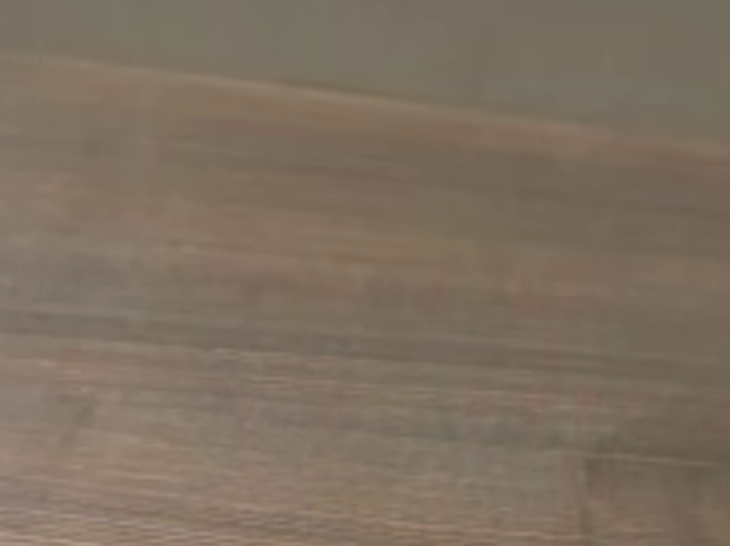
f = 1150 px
Estimate how far from the lens the surface at 551,442 is. (in centimeters) Tell me briefly. -> The distance between the lens and the surface at 551,442 is 38.7 centimeters.
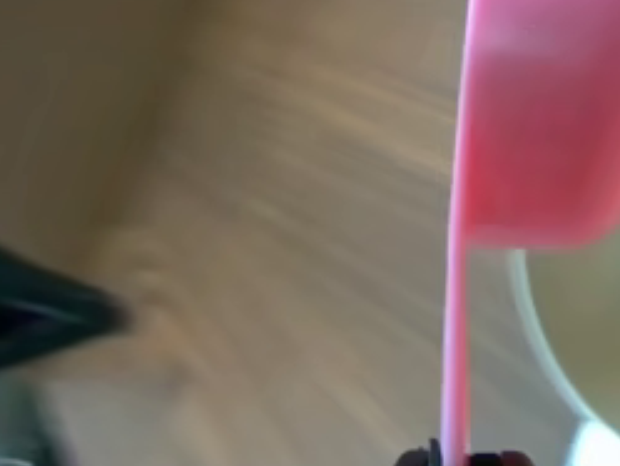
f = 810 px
Estimate how far from the lens the surface at 185,375 is. (in centimeters) Tell me briefly. -> The distance between the lens and the surface at 185,375 is 69.5 centimeters.
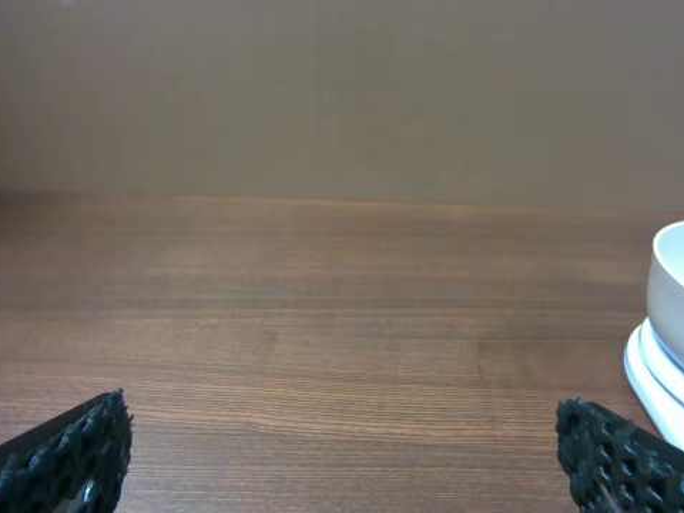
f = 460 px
Estimate how far from the lens the surface at 36,312 is. (in centimeters) Tell me briefly. -> The distance between the lens and the surface at 36,312 is 40.4 centimeters.
